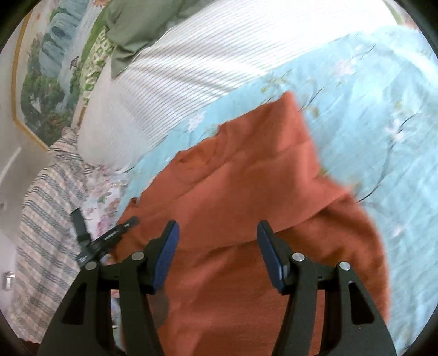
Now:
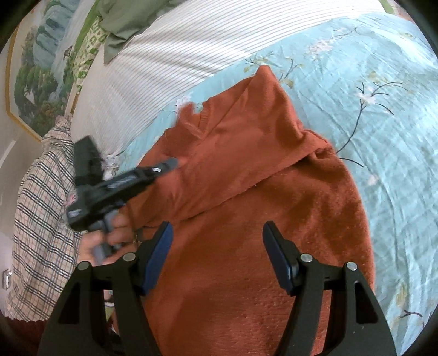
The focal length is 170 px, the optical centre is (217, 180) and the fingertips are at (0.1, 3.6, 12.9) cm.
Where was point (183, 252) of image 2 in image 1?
[200, 290]
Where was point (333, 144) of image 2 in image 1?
[363, 188]
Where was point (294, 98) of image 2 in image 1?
[321, 129]
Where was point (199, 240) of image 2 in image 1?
[218, 281]
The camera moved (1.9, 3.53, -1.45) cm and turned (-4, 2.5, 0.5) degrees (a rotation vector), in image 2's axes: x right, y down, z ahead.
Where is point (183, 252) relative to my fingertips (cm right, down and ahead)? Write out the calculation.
Match in image 1: (200, 290)
Lens distortion: too large to triangulate
Estimated depth ≈ 22.4 cm
Right of the camera ≈ -5.0 cm
Down from the camera ≈ 10.4 cm
Offset = (right, down, depth) - fingertips = (-5.0, 10.4, 22.4) - (0.1, 3.6, 12.9) = (-5.1, 6.8, 9.5) cm
If I closed now, would that point be between the fingertips? no
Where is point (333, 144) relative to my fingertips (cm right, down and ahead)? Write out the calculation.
Match in image 1: (363, 188)
Lens distortion: too large to triangulate
Estimated depth ≈ 14.0 cm
Right of the camera ≈ 11.8 cm
Down from the camera ≈ -3.7 cm
Offset = (right, down, depth) - fingertips = (11.8, -3.7, 14.0) - (0.1, 3.6, 12.9) = (11.7, -7.3, 1.1) cm
If I closed now, would that point be between the fingertips? no
